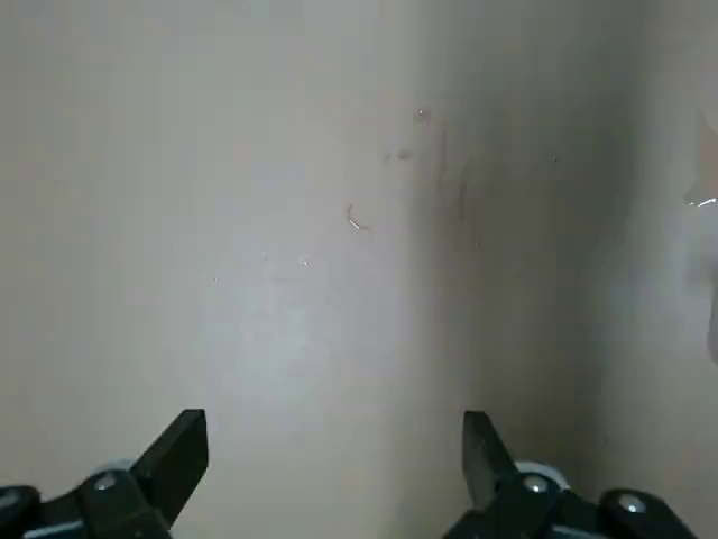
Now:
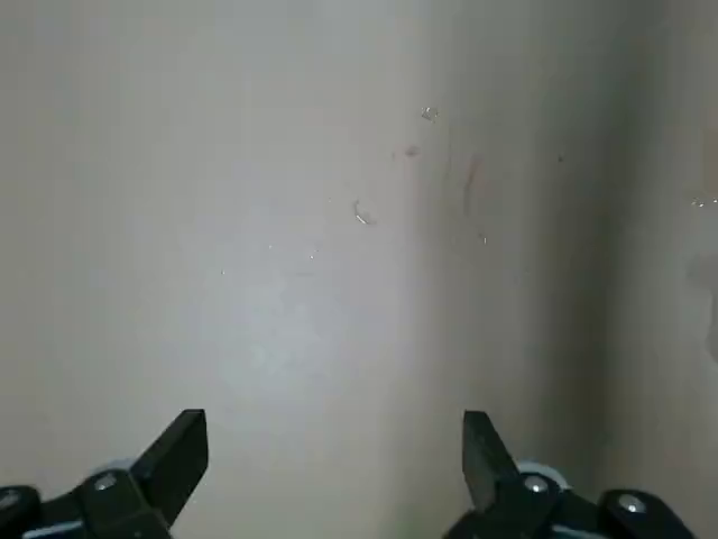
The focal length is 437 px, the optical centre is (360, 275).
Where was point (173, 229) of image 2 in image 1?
[165, 237]
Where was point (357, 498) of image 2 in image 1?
[355, 503]
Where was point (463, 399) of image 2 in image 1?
[462, 401]
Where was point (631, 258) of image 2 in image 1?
[627, 260]
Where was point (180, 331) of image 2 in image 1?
[174, 339]
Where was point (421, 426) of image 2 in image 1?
[418, 430]
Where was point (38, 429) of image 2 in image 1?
[34, 438]
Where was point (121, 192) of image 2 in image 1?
[113, 200]
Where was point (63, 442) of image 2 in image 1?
[59, 452]
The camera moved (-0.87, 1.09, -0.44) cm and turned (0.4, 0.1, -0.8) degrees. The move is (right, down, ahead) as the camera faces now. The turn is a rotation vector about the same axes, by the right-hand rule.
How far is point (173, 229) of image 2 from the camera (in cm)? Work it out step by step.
Same point in image 1: (165, 237)
Lens distortion: small
Without the rotation = (165, 237) rotated by (-0.4, -0.1, 0.8) degrees = (165, 237)
Shift in x = 165 − 173 = -8 px, too small to triangulate
Depth by eye ≈ 58.4 cm
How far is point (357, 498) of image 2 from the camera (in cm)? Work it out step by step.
Same point in image 1: (355, 503)
Lens distortion: small
Without the rotation = (355, 503) rotated by (-0.4, -0.1, 0.8) degrees = (351, 507)
Shift in y = 507 − 498 = 9 px, too small to triangulate
Depth by eye ≈ 63.9 cm
